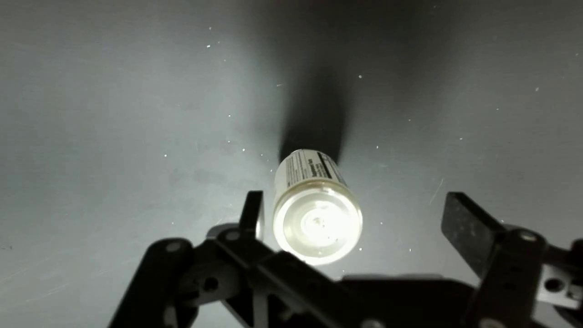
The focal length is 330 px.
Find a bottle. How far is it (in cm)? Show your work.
Location: (317, 208)
Endpoints: (273, 206), (360, 209)
Size in pixels = sqrt((360 - 273)**2 + (209 - 206)**2) = 87 px
Real size ~ 4.7 cm
Depth = focal length * real size / size in pixels = 330 * 4.7 / 87 = 17.8 cm
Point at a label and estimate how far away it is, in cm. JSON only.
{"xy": [308, 168], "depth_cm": 20.5}
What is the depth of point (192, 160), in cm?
27.8
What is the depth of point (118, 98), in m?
0.263
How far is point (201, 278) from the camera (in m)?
0.110
